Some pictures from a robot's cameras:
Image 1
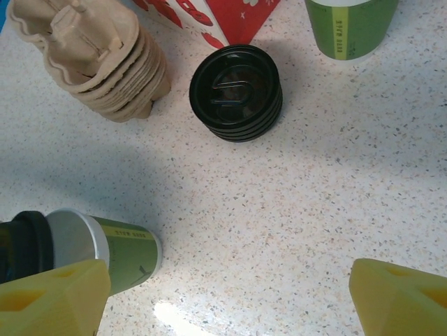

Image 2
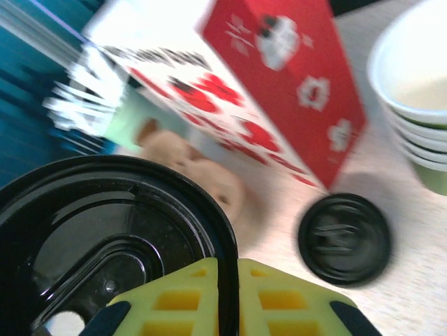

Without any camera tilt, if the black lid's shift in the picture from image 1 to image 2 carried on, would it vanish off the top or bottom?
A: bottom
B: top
A
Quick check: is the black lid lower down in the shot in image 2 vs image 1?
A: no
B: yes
B
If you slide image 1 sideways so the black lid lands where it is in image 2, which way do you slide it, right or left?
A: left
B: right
B
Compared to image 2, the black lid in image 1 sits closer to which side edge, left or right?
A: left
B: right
A
